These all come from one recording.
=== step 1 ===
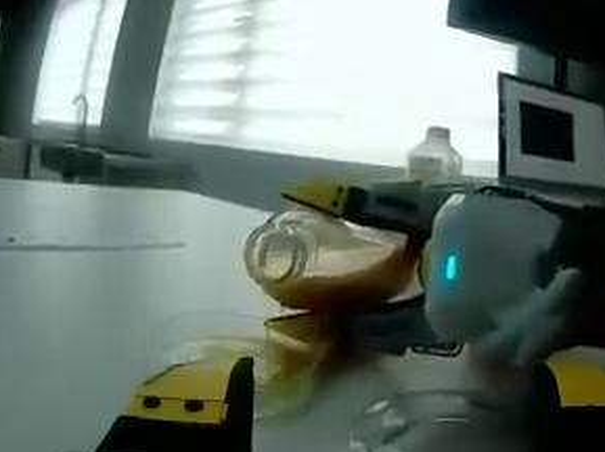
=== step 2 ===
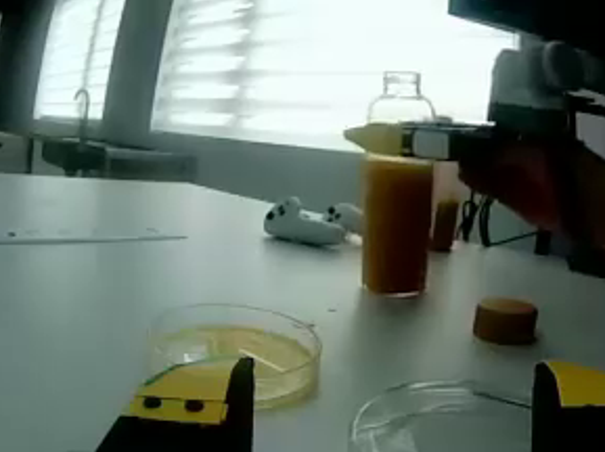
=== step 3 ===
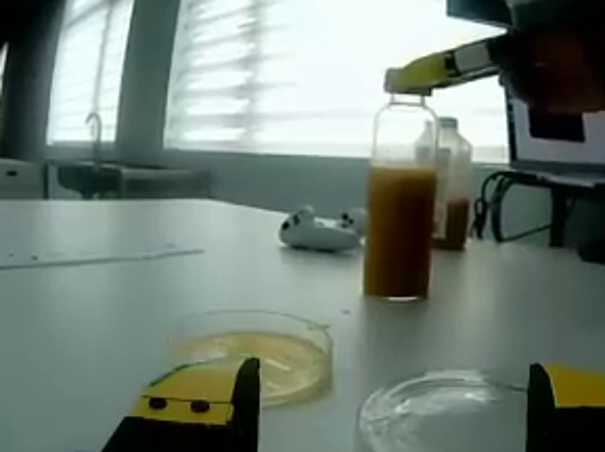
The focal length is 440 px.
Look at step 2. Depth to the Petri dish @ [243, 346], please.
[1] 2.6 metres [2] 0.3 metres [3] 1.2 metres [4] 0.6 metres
2
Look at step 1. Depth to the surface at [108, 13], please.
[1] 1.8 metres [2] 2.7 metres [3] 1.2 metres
2
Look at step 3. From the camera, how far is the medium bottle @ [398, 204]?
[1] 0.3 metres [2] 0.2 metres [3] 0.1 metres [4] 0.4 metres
4
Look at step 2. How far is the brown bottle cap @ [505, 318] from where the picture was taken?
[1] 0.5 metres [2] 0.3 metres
2
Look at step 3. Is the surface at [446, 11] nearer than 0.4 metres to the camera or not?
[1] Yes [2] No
2
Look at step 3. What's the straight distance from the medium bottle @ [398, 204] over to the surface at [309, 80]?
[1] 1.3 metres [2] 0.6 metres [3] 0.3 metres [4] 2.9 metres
1
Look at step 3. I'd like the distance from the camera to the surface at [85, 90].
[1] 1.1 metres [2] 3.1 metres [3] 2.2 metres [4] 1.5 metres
2
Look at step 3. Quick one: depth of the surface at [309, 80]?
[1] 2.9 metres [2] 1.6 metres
2
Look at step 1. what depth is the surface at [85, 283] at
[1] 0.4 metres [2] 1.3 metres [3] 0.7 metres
1
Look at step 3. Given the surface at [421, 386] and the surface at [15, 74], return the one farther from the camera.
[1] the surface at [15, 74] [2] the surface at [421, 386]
1
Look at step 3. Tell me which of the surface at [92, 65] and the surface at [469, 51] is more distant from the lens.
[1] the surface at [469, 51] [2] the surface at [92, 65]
2
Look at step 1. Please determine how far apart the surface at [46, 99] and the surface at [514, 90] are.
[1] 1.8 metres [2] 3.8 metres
2
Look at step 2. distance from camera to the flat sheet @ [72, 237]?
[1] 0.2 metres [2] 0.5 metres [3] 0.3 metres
2
